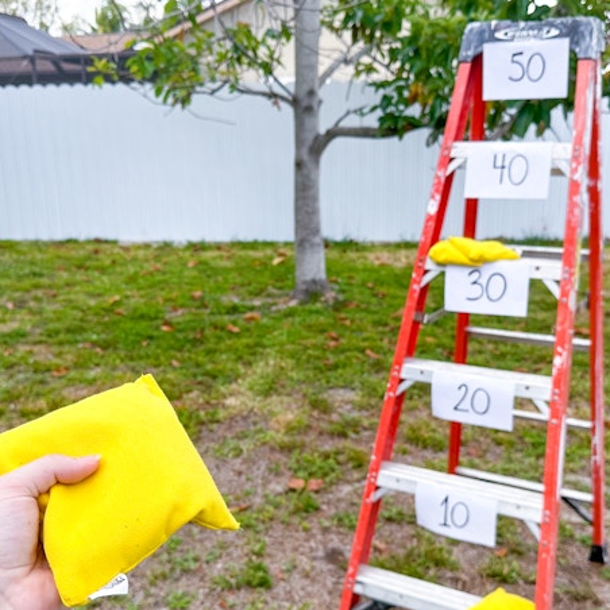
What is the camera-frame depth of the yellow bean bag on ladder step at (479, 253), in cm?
228.9
